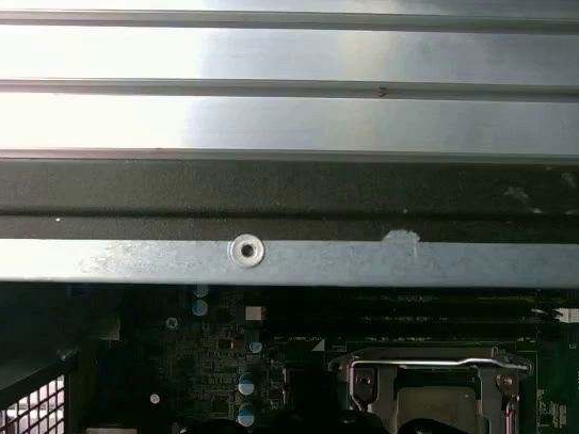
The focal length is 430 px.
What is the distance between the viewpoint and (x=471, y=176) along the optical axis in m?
0.06

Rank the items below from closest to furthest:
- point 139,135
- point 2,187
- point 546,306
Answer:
point 2,187, point 546,306, point 139,135

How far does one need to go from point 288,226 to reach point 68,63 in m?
0.23

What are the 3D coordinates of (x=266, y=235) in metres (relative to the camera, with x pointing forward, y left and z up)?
(0.063, 0.003, -0.003)

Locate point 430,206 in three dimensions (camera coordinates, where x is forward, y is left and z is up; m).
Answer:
(0.063, -0.021, 0.002)

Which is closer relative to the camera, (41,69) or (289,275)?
(289,275)

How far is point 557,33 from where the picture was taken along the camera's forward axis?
24.9 cm

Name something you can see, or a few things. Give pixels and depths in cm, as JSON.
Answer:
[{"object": "cpu", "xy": [431, 403], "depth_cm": 20.1}]

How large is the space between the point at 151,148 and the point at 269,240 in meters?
0.19

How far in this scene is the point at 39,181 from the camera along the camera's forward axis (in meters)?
0.06

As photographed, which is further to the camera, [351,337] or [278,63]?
[278,63]

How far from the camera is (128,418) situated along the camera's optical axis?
0.19 m

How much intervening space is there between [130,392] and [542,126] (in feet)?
0.87

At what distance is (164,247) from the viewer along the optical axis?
6.3cm

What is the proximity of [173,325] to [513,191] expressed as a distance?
0.18 meters

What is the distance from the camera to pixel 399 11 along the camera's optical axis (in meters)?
0.25

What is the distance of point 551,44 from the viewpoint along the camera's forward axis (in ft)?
0.81

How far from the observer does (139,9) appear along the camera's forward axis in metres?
0.24
